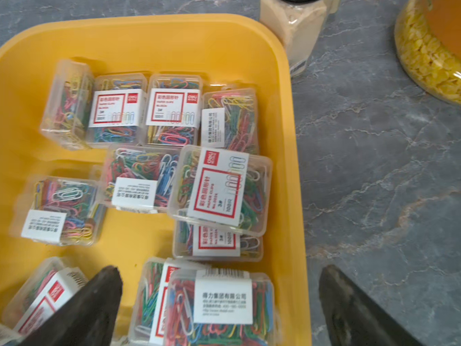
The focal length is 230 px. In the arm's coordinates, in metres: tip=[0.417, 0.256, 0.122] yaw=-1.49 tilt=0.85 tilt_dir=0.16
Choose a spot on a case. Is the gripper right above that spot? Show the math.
Case: pixel (218, 307)
Where the gripper would land: (230, 263)
Gap right in the image ~ -0.007 m
Gap up in the image ~ -0.022 m
Image right, in the arm's axes = (cos(yaw), sin(yaw)) = (cos(-1.49), sin(-1.49)) = (0.081, -0.997)
Image up, in the arm's axes = (-sin(yaw), cos(yaw)) = (0.997, 0.081)
Move = gap right * image right + gap up * image up = -0.007 * (0.081, -0.997) + (-0.022) * (0.997, 0.081) = (-0.023, 0.005) m
Target = tip + move = (0.417, 0.256) + (-0.023, 0.005) = (0.394, 0.261) m
Length of the move = sqrt((-0.023)**2 + 0.005**2) = 0.024 m
Lined up (within 0.02 m)? 0.024 >= 0.02, so no
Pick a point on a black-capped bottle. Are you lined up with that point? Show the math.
Black-capped bottle: pixel (296, 6)
Where the gripper would land: (230, 263)
Gap right in the image ~ 0.049 m
Gap up in the image ~ 0.153 m
Image right, in the arm's axes = (cos(yaw), sin(yaw)) = (cos(-1.49), sin(-1.49)) = (0.081, -0.997)
Image up, in the arm's axes = (-sin(yaw), cos(yaw)) = (0.997, 0.081)
Move = gap right * image right + gap up * image up = 0.049 * (0.081, -0.997) + 0.153 * (0.997, 0.081) = (0.157, -0.036) m
Target = tip + move = (0.417, 0.256) + (0.157, -0.036) = (0.574, 0.220) m
Length of the move = sqrt(0.157**2 + (-0.036)**2) = 0.161 m
Lined up (within 0.02 m)? 0.161 >= 0.02, so no
